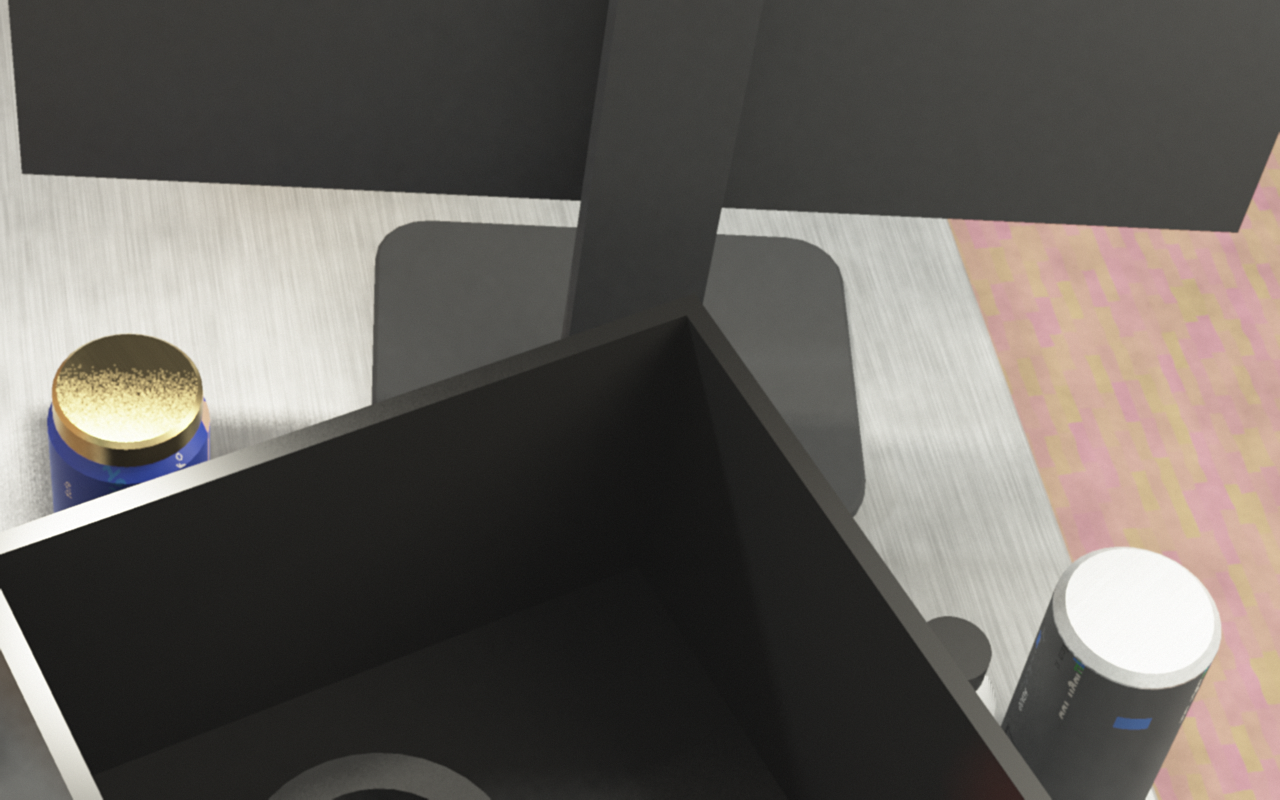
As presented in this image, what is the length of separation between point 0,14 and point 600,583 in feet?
1.440

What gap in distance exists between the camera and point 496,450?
1.098 metres

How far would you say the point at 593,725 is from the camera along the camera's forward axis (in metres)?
1.169

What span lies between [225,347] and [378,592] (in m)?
0.195

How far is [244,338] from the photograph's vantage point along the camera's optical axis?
1282 millimetres

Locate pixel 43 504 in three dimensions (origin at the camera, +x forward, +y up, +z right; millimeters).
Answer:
(1211, -45, -255)

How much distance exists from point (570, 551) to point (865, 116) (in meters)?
0.218

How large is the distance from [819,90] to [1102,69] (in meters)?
0.115

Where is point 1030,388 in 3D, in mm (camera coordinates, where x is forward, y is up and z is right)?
(2462, 10, 340)

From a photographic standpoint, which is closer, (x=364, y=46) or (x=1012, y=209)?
(x=364, y=46)

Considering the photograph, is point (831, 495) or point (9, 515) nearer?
point (831, 495)

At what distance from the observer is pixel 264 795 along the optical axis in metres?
1.131

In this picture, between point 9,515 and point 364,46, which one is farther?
point 9,515

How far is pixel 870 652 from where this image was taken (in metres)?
1.044

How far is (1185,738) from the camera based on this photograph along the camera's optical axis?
2.249m

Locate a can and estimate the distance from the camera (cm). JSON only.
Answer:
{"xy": [1112, 674], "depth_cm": 107.3}

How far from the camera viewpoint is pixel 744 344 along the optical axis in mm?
1300

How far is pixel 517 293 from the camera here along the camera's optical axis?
130.4cm
